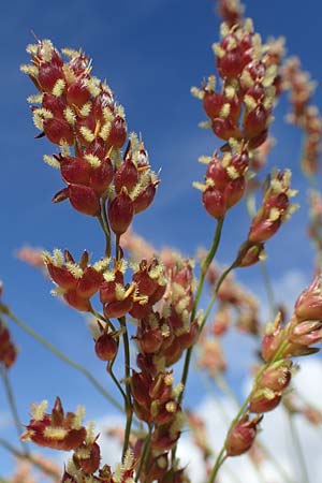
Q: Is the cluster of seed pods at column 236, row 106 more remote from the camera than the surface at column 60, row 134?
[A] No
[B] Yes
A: [B]
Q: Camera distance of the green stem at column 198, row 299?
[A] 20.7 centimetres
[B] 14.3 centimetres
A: [B]
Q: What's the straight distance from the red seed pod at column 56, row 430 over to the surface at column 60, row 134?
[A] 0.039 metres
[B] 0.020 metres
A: [A]
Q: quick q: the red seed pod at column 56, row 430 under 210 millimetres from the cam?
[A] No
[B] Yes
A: [B]
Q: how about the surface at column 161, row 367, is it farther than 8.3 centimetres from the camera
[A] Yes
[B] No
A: [A]
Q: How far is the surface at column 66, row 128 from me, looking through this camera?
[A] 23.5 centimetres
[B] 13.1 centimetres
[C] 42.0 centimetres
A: [B]
